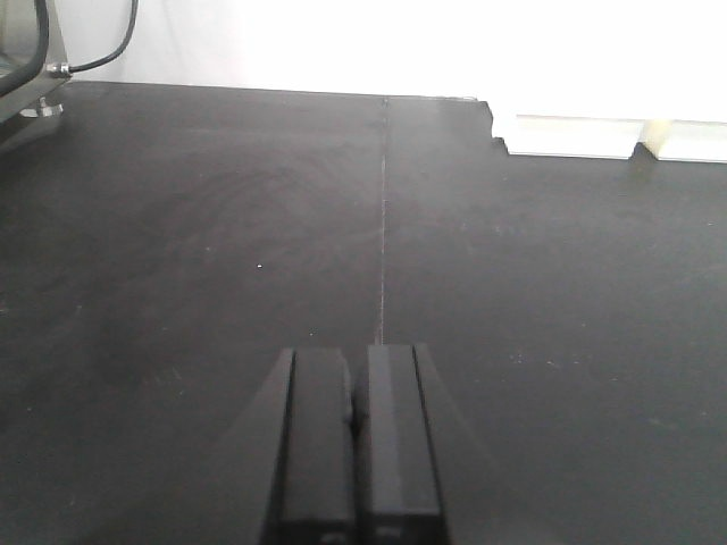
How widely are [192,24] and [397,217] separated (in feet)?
1.52

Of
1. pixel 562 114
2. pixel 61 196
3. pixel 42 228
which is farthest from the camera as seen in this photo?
pixel 562 114

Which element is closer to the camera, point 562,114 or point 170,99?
point 562,114

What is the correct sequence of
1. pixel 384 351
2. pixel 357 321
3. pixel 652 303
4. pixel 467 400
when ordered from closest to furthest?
pixel 384 351
pixel 467 400
pixel 357 321
pixel 652 303

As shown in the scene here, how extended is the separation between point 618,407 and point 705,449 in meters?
0.04

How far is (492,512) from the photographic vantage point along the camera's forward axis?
67 millimetres

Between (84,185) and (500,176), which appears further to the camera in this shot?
(500,176)

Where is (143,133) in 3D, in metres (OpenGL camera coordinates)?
(-0.235, 0.130, -0.633)

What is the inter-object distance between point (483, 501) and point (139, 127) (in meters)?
0.66

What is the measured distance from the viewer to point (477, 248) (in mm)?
444

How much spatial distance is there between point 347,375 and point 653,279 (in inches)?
14.91

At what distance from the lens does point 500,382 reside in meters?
0.32

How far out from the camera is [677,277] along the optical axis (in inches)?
16.38

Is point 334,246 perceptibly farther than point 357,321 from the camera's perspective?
Yes

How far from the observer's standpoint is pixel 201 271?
40.6 cm

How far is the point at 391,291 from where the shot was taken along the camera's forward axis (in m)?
0.39

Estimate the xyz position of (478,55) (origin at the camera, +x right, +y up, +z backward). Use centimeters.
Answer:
(17.0, 26.1, -75.5)

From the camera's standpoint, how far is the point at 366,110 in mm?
719

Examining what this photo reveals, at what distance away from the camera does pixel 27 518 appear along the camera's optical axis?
24.5 cm

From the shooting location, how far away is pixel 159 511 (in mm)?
66

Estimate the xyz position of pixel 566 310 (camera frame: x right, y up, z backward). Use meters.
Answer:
(0.144, -0.042, -0.379)

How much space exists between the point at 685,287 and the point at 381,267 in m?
0.22

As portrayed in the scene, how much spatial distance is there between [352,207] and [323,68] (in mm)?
353
